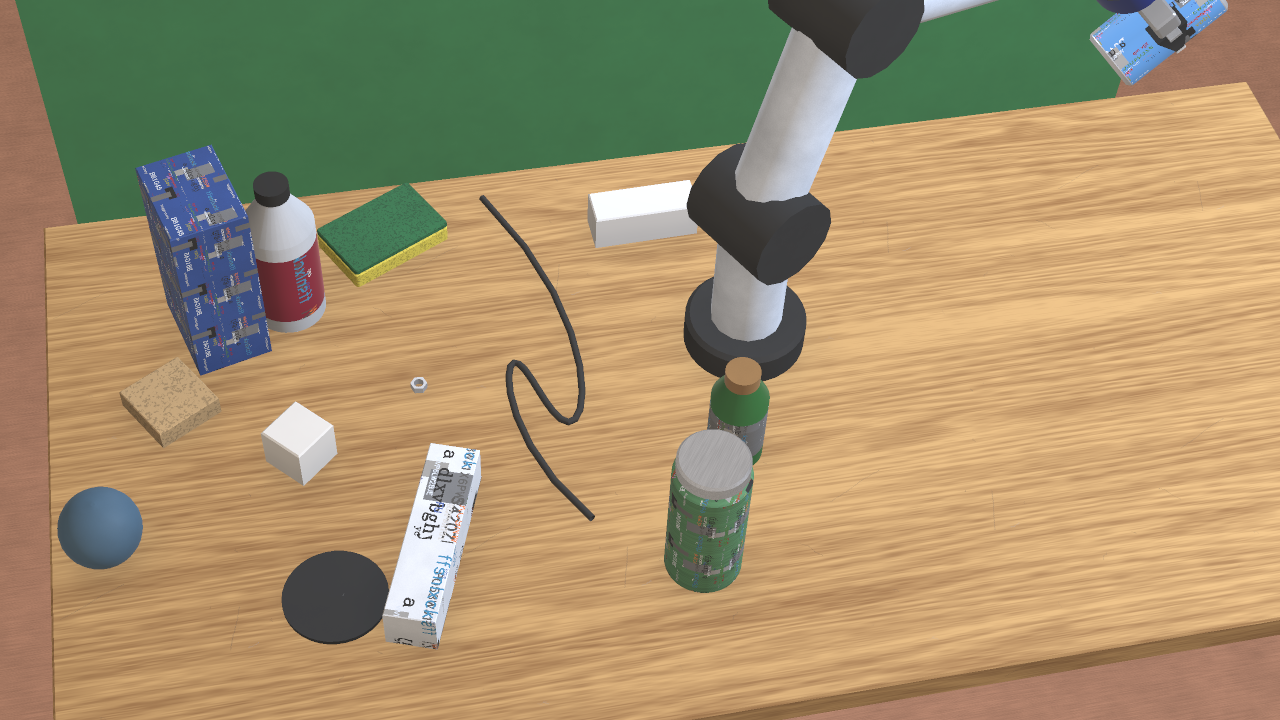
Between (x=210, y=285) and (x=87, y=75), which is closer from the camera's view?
(x=210, y=285)

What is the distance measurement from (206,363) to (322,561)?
0.23 m

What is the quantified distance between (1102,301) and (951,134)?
9.74 inches

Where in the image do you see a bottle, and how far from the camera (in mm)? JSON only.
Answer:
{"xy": [286, 255], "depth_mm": 1650}

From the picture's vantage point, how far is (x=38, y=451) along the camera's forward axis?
2.72m

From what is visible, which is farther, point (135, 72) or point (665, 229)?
point (135, 72)

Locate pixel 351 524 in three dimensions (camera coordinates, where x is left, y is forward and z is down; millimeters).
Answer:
(241, 1601, 137)

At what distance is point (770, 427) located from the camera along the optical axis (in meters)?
1.68

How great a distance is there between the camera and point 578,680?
59.70 inches

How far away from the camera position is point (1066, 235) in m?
1.84

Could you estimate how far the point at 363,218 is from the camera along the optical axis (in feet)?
5.86

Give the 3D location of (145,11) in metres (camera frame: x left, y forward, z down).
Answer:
(0.499, 1.935, -0.352)

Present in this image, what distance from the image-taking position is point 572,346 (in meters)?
1.72

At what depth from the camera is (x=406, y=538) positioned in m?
1.54

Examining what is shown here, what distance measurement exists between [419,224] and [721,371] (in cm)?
32.0

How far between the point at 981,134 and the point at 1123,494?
44.3 cm

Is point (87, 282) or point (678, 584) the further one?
point (87, 282)

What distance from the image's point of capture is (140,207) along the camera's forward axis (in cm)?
214.4

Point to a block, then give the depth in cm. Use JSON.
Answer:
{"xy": [299, 443], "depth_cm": 159.8}
